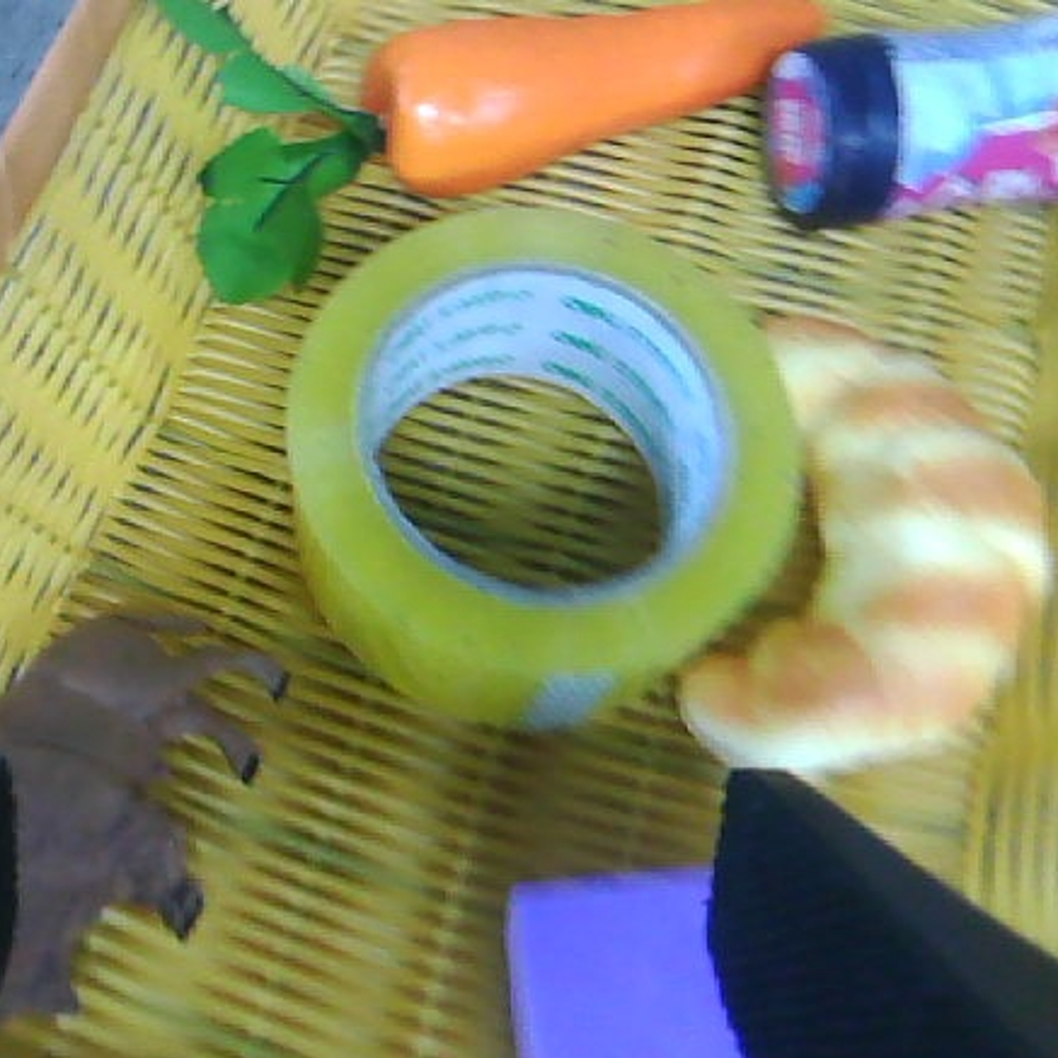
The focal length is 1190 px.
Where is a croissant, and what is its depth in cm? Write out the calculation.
Pixel: (887, 567)
Opposite edges: (831, 775), (931, 371)
Size in pixels = √((931 - 831)² + (775 - 371)²) = 416 px
True size ≈ 9.9 cm
Distance = focal length · true size / size in pixels = 1190 · 9.9 / 416 = 28.3 cm
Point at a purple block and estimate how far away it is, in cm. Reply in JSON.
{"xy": [623, 1032], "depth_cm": 20.0}
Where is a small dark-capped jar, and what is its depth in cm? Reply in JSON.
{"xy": [947, 110], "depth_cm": 29.8}
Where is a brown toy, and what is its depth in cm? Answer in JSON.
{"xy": [102, 778], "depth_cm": 24.2}
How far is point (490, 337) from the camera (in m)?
0.294
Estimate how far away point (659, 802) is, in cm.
27.3
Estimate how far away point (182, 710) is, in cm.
26.1
